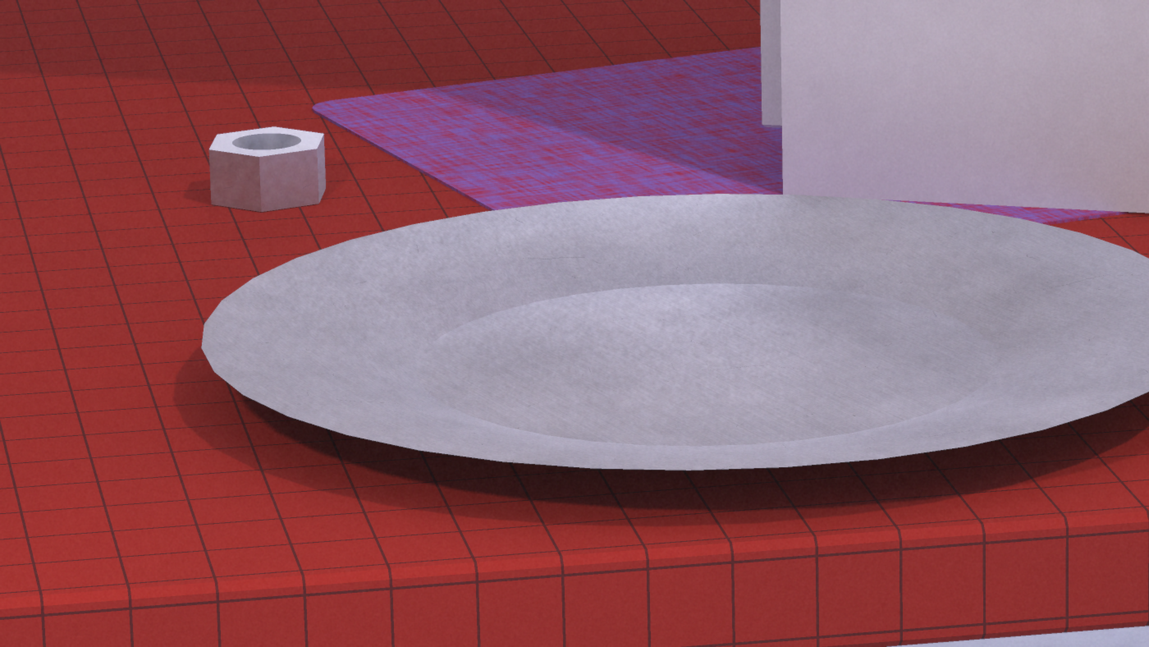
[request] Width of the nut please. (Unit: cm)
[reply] 3 cm.
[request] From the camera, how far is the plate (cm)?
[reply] 143 cm.
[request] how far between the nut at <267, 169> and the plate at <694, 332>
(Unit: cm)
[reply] 20 cm.
